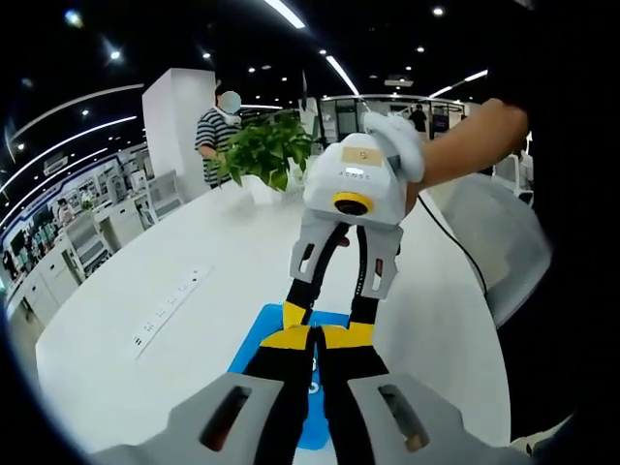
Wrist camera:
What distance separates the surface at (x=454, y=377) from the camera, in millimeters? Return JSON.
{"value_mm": 164}
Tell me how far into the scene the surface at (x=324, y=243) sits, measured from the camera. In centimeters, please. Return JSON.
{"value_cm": 17.7}
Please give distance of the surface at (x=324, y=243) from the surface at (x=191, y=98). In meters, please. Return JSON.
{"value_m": 3.615}
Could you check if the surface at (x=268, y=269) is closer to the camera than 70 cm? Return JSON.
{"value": true}
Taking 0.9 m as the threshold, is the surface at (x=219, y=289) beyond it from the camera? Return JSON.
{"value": false}
